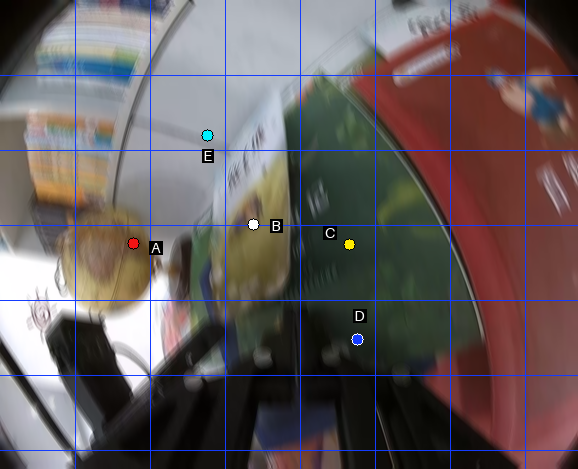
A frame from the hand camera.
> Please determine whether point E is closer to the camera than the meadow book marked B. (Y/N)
N.
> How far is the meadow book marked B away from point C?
0.092 m.
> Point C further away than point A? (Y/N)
N.
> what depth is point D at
0.111 m.
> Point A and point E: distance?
0.193 m.
